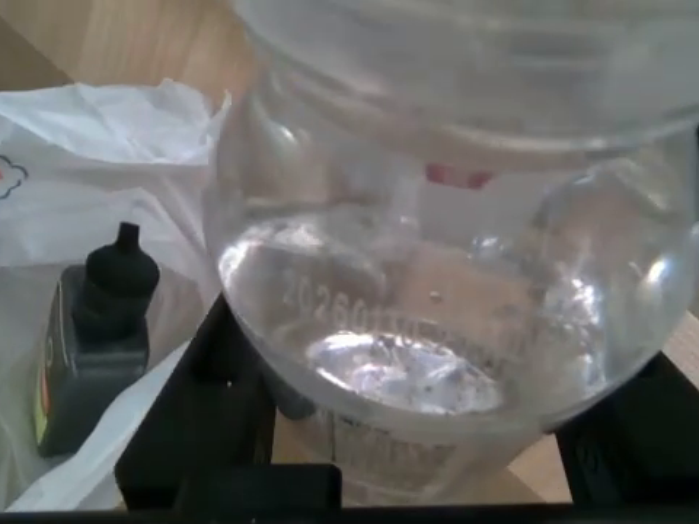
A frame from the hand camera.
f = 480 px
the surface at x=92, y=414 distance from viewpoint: 9.1 inches
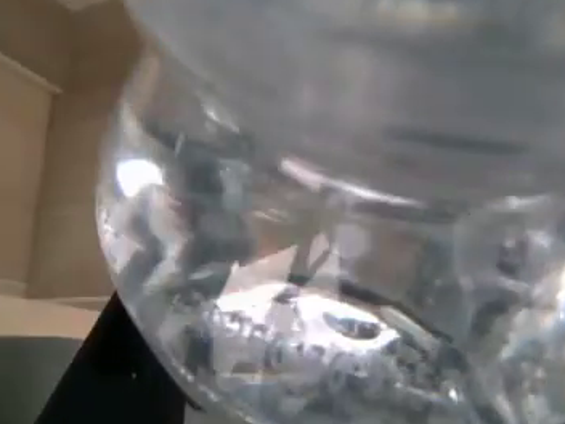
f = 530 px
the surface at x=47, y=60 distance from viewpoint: 31.5 inches
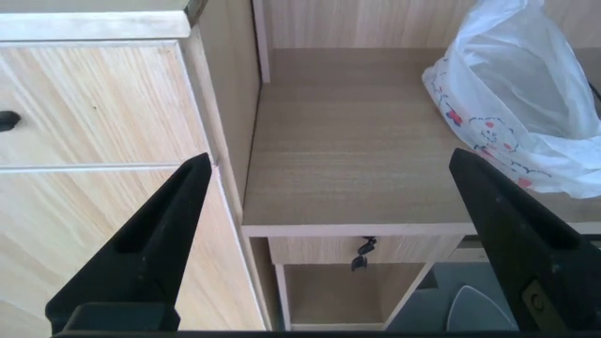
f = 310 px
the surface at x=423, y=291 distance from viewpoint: 40.1 inches
